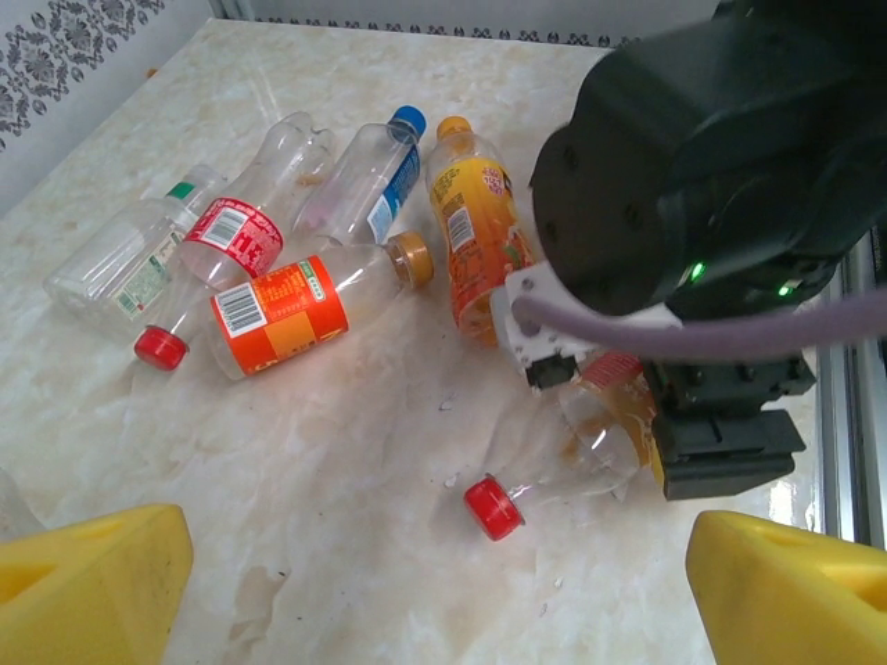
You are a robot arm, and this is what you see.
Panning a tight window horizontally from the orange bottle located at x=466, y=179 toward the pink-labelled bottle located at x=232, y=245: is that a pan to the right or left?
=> left
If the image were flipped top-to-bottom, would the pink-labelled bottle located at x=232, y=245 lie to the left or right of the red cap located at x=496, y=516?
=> left
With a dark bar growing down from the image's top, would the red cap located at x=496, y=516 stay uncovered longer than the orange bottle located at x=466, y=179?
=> yes
